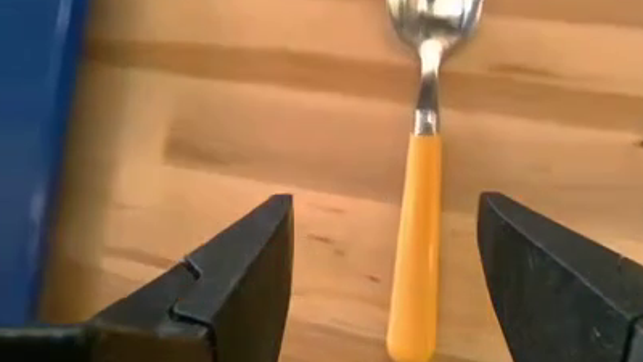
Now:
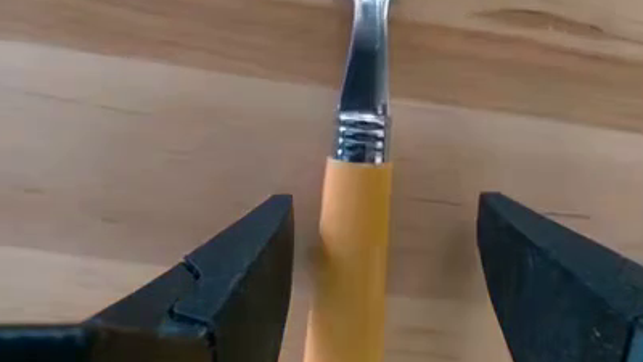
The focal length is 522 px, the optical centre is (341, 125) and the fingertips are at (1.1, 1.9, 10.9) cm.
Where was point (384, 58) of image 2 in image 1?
[437, 89]
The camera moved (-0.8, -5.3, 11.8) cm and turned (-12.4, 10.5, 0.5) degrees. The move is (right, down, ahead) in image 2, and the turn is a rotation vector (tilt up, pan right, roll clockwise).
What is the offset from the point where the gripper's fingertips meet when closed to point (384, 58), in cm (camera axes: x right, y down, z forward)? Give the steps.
Same point in image 1: (437, 89)
Lens distortion: small
Corrected for the turn = (437, 89) rotated by (12.4, -10.5, -0.5) degrees = (341, -27)
Shift in y = -27 - 58 = -85 px
Pixels from centre = -27 - 125 = -152 px
Depth = (focal length × move down - pixels from centre × move ahead) / shift = (522 × (-5.3) - (-152) × 11.8) / (-85) = (-2766.6 - (-1793.6)) / (-85) = -973 / (-85) = 11.4 cm
Right of the camera = (x - centre x) × depth / focal length = (384 - 341) × 11.4 / 522 = 0.9 cm
Down from the camera = (y - centre y) × depth / focal length = (58 - 125) × 11.4 / 522 = -1.5 cm
Offset = (right, down, depth) - fingertips = (0.9, -1.5, 11.4) - (1.1, 1.9, 10.9) = (-0.2, -3.4, 0.5) cm
If I closed now, would that point be between the fingertips? no
